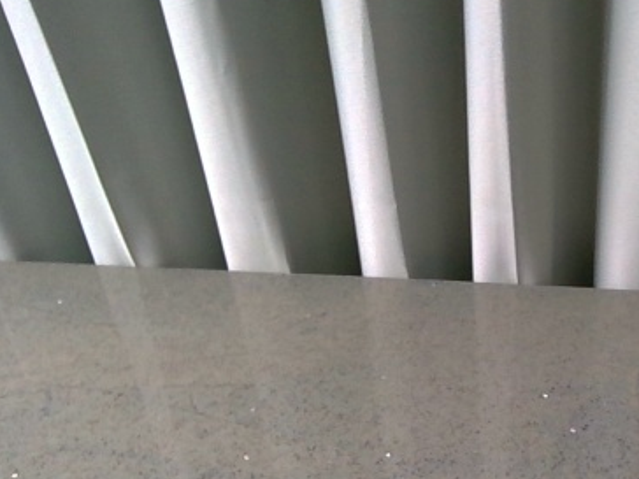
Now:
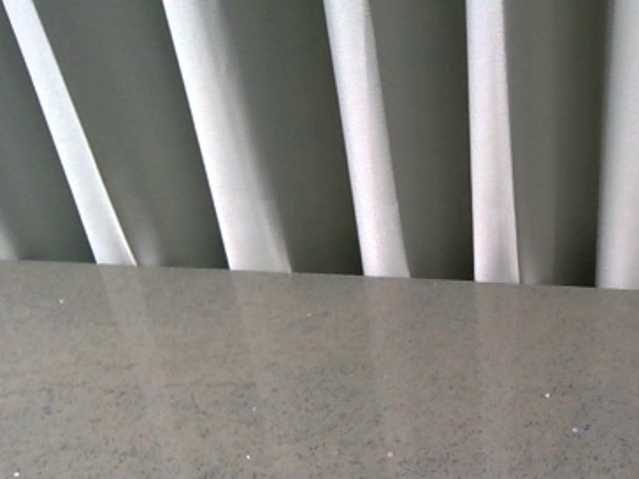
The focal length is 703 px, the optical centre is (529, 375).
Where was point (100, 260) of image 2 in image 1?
[99, 261]
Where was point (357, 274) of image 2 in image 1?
[355, 275]
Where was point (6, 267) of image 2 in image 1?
[4, 268]
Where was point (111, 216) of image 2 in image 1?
[110, 217]
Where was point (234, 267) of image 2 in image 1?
[232, 268]
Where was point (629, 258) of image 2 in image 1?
[627, 259]
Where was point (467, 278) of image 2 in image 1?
[466, 278]
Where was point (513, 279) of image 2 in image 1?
[511, 280]
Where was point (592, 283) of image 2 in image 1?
[590, 283]
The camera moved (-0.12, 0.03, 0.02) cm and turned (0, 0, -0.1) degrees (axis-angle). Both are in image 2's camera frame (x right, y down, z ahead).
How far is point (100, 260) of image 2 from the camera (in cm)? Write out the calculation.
In image 1: (99, 261)
Lens distortion: small
Without the rotation = (99, 261) rotated by (0, 0, 0.1) degrees = (99, 260)
Disparity in x = 99 - 100 = -1 px, too small to triangulate
Estimated depth ≈ 78.0 cm
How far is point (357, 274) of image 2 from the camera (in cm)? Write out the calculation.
In image 1: (355, 275)
Lens distortion: small
Without the rotation = (355, 275) rotated by (0, 0, 0.1) degrees = (355, 275)
Disparity in x = 355 - 357 = -2 px, too small to triangulate
Estimated depth ≈ 79.4 cm
